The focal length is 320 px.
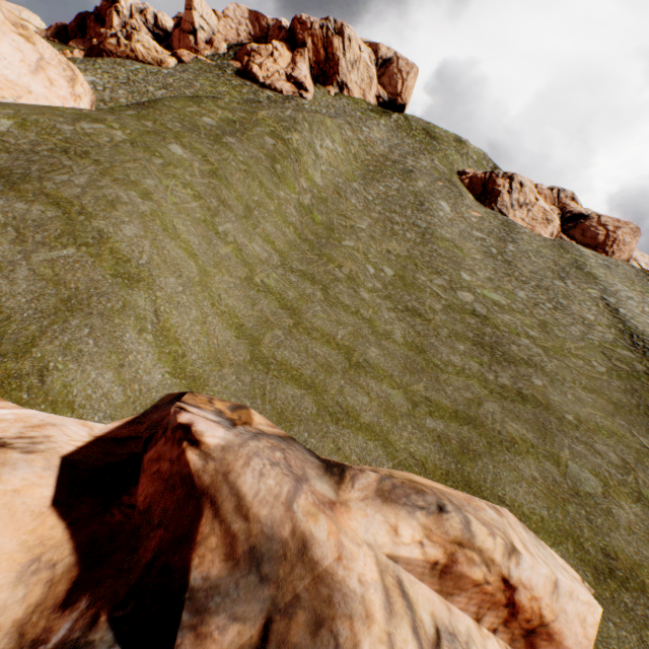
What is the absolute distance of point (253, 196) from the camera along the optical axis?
19891mm

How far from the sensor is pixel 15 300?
846cm

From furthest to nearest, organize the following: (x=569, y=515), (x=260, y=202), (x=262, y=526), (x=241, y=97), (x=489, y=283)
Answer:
1. (x=241, y=97)
2. (x=489, y=283)
3. (x=260, y=202)
4. (x=569, y=515)
5. (x=262, y=526)

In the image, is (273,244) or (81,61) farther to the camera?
(81,61)

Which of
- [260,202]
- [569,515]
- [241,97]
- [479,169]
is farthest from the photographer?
[479,169]

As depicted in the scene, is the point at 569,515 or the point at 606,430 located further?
the point at 606,430

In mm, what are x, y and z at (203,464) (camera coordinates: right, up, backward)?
(-2076, -2406, -5559)

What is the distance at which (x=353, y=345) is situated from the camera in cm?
1502

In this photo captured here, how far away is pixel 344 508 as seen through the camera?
664 centimetres

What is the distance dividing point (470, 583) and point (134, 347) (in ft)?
32.3

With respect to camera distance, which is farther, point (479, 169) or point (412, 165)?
point (479, 169)

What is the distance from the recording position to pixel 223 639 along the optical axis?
14.5 feet

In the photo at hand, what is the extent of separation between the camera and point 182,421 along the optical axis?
6.02m

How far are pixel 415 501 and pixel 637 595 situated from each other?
7.50m

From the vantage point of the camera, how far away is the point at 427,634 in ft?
17.7

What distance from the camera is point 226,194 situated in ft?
58.8

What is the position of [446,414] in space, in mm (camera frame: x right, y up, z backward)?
(5004, -3675, -13289)

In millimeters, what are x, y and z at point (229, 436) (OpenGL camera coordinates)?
(-1787, -2112, -6117)

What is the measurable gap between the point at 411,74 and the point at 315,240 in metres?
62.9

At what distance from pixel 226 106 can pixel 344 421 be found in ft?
91.9

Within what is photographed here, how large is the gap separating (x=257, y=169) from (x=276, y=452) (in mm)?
20642

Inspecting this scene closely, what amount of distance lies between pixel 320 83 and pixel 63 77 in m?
49.2

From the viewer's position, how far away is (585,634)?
22.5ft
